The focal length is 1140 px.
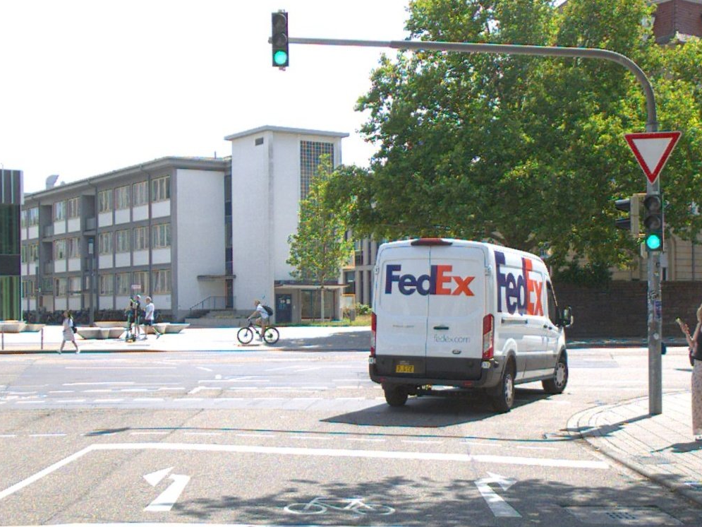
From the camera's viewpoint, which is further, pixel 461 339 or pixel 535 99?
pixel 535 99

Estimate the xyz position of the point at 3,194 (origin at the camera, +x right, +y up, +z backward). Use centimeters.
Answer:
(-2316, 437, -7625)

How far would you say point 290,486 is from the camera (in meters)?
10.0

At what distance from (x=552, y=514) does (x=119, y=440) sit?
6517mm

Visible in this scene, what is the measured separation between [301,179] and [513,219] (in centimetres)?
3751

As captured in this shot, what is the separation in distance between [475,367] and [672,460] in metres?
5.07

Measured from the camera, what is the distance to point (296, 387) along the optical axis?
22067 mm

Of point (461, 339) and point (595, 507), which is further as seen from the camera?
point (461, 339)

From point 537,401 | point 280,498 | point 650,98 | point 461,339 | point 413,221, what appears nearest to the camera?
point 280,498

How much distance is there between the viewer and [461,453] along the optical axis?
1246cm

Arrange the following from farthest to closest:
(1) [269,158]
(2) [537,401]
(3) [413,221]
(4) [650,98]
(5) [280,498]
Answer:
(1) [269,158]
(3) [413,221]
(4) [650,98]
(2) [537,401]
(5) [280,498]

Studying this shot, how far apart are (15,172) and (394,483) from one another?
70753 millimetres

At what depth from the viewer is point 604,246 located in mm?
51030

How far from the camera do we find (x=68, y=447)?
13189mm

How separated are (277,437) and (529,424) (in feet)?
13.5

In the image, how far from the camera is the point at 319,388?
72.0ft

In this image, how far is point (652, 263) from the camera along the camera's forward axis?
208ft

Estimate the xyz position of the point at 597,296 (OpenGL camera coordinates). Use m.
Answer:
(10.62, -1.36, -49.16)

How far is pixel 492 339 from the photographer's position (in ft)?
54.8

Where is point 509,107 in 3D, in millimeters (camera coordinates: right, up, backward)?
(6729, 6336, -48891)

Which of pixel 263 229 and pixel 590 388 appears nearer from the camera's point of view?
pixel 590 388

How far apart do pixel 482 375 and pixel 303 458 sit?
524cm

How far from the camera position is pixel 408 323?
17055 millimetres
